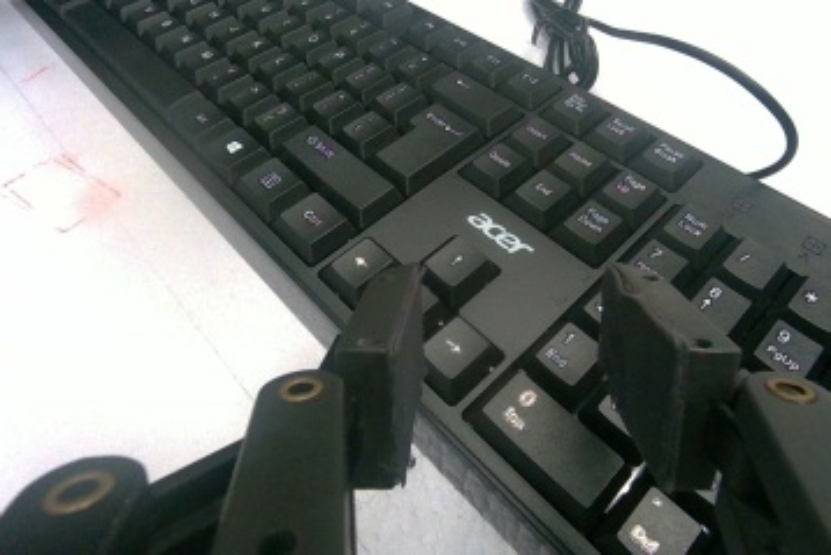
Look at the key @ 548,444: is the keyboard @ 384,142 to its left or its right in the photo?
Options: right | left
left
Looking from the key in the image, is the keyboard @ 384,142 up or down?
Options: up | down
up
Hey, can you tell me if the key is wider than 3.6 cm?
Options: No | Yes
No
When the key is moved over to the keyboard @ 384,142, does it end up farther from the camera or closer to it?
Options: closer | farther
farther
